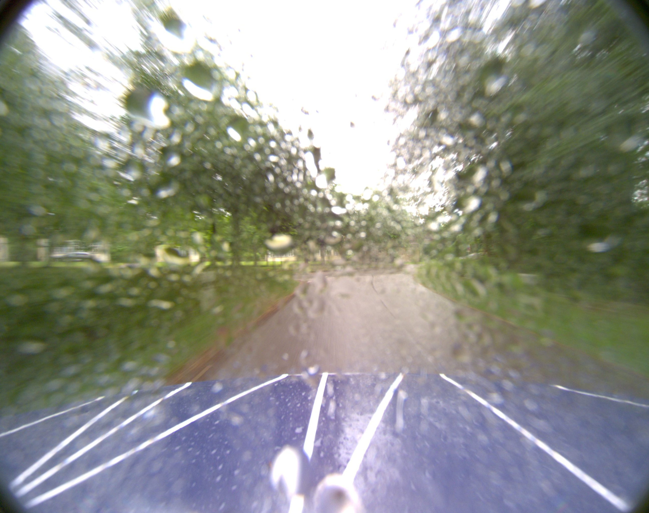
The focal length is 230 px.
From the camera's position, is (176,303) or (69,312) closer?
(69,312)

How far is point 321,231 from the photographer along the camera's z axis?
30528mm

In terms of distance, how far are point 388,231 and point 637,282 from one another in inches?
1418

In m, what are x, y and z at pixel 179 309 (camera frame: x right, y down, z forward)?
(-3.94, 1.37, 6.13)

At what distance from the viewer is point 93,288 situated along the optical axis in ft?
16.2

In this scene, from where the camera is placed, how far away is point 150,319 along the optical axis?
5.42m

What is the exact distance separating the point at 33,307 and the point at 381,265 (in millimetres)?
42379

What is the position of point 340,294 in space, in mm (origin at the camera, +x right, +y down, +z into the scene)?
(759, 1748, 11385)

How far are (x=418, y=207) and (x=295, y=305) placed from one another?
1747 cm

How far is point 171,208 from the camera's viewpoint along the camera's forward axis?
11.6 m

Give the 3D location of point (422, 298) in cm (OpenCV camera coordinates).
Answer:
(408, 167, 962)

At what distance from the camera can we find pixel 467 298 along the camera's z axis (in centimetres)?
809

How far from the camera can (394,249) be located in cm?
4988

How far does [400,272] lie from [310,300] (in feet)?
75.3

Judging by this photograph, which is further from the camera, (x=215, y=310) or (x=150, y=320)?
(x=215, y=310)

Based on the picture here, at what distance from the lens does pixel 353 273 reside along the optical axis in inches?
1180

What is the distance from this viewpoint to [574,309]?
6.41m

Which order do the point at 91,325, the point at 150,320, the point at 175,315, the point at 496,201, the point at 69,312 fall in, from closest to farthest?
the point at 69,312 < the point at 91,325 < the point at 150,320 < the point at 175,315 < the point at 496,201

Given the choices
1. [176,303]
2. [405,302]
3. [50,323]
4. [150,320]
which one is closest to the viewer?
[50,323]

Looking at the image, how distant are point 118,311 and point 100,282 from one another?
6.08ft

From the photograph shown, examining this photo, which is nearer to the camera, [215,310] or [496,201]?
[215,310]

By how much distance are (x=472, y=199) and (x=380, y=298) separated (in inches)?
291

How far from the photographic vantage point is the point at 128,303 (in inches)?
206
